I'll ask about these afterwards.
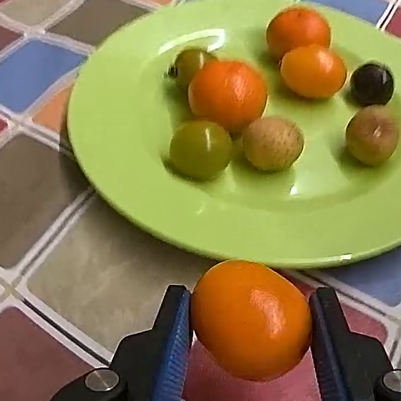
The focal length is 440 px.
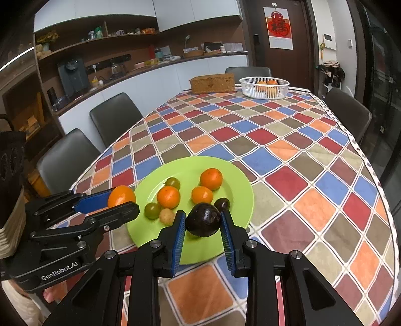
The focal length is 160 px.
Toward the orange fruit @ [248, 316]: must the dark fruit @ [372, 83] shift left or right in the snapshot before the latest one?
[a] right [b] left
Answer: [b]
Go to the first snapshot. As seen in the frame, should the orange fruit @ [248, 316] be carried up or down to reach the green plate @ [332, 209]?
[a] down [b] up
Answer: [b]
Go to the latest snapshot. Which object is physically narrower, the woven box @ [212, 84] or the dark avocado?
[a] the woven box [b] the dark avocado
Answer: [b]
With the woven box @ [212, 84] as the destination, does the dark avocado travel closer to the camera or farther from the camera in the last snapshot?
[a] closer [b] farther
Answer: [b]
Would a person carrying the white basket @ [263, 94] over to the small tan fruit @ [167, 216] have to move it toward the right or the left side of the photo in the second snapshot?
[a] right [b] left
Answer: [b]
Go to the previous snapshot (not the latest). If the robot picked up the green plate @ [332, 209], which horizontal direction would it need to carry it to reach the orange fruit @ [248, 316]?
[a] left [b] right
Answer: [a]
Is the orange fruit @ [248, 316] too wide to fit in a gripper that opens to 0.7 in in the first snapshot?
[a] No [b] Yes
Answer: [b]
